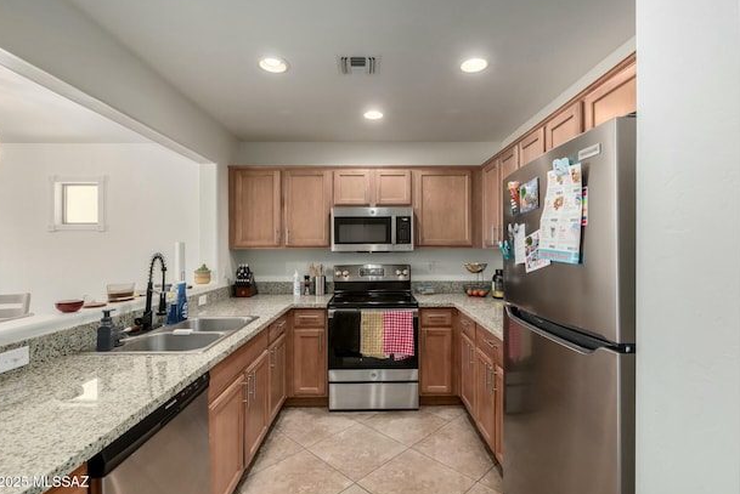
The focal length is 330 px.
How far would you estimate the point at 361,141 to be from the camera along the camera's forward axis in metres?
3.53

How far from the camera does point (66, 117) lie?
298 centimetres

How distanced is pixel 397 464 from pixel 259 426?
940mm

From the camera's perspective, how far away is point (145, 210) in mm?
3670

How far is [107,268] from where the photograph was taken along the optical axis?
12.2 feet

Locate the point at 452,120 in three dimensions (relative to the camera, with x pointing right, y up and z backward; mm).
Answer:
(735, 1120, -2926)

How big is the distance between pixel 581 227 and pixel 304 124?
101 inches

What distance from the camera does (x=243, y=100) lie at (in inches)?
99.6

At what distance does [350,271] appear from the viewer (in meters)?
3.48

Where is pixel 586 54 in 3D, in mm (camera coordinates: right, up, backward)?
(1242, 1108, -1884)

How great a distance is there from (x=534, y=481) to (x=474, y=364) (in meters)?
1.14

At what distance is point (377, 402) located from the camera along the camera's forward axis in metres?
2.85

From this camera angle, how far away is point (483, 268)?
349cm

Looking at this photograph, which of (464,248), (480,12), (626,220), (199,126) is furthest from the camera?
(464,248)

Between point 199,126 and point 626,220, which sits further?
point 199,126

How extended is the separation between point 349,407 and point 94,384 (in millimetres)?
2004

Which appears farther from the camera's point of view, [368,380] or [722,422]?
[368,380]

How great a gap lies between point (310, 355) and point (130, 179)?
2832 mm

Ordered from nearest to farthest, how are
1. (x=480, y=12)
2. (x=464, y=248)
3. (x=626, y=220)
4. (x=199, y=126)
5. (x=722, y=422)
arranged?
(x=722, y=422)
(x=626, y=220)
(x=480, y=12)
(x=199, y=126)
(x=464, y=248)

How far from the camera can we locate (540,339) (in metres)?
1.27

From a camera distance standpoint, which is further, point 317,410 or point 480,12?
point 317,410

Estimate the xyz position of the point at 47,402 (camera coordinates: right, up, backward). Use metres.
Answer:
(-1.05, -0.51, -1.10)

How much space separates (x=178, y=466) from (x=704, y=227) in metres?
1.74
